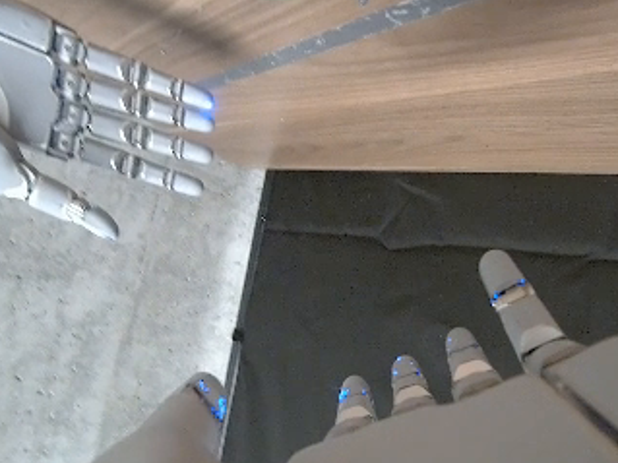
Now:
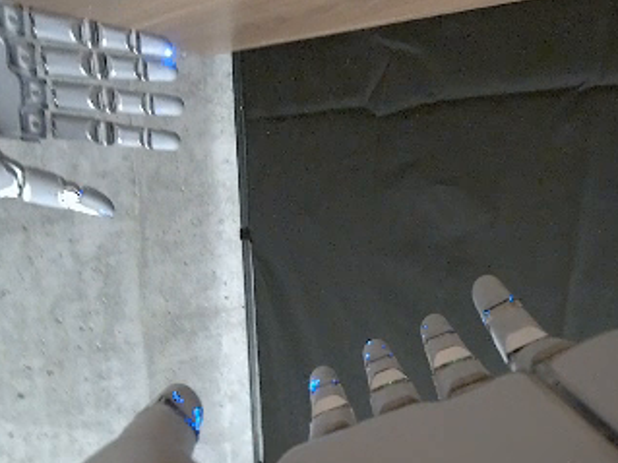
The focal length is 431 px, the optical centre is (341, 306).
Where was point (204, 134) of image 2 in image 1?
[223, 234]
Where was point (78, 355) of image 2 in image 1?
[26, 421]
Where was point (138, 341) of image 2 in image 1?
[95, 422]
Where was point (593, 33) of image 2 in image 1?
[601, 212]
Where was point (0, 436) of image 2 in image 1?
out of view
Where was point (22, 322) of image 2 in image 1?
out of view
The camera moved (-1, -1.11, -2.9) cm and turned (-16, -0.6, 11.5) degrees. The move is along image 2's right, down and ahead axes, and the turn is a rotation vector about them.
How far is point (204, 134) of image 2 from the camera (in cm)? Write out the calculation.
Match in image 1: (223, 234)
Lens distortion: small, but non-square pixels can throw off triangulation
Depth by eye ≈ 79.4 cm
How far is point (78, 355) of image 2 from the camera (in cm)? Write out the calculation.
Match in image 1: (26, 421)
Lens distortion: small, but non-square pixels can throw off triangulation
Depth by eye ≈ 73.6 cm
